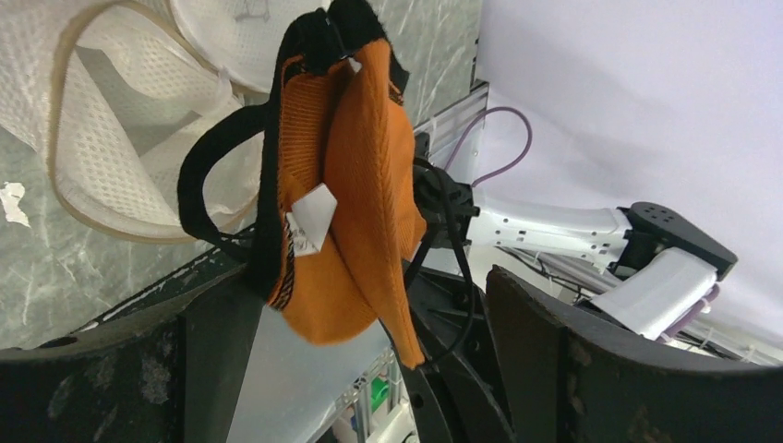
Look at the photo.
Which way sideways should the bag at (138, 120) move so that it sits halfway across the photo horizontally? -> right
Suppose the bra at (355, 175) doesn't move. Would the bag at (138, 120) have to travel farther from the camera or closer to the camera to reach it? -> closer
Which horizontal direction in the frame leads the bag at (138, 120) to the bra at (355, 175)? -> right
